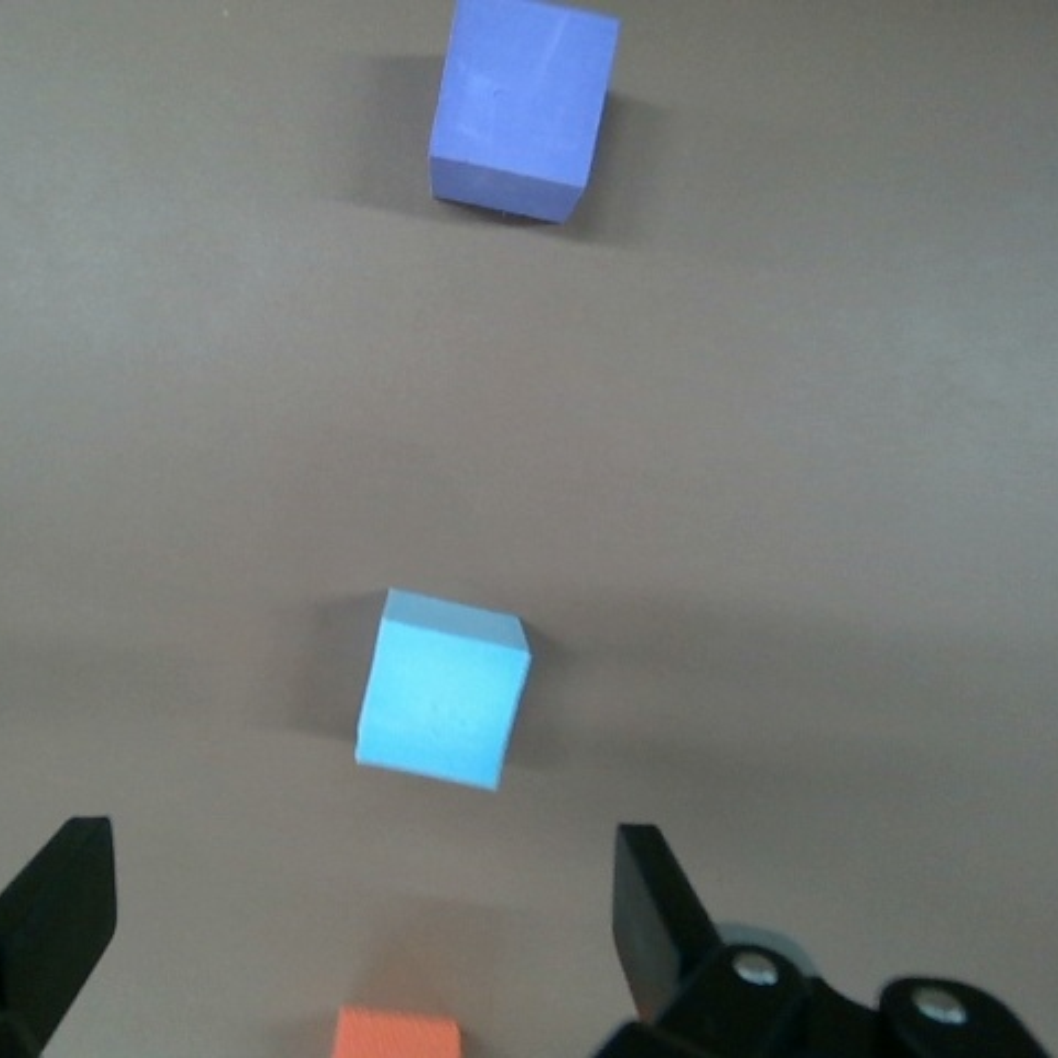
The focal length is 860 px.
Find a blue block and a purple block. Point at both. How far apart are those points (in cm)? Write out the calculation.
Blue block: at (446, 688), depth ~ 34.0 cm
Purple block: at (525, 104), depth ~ 31.4 cm
Difference in the image plane ~ 22.2 cm
Depth difference = 34.0 - 31.4 = 2.6 cm
Straight-line distance = sqrt(difference in the image plane**2 + depth difference**2) = sqrt(22.2**2 + 2.6**2) = 22.4 cm
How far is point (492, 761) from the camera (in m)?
0.344
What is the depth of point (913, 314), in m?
0.379
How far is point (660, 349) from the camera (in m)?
0.383
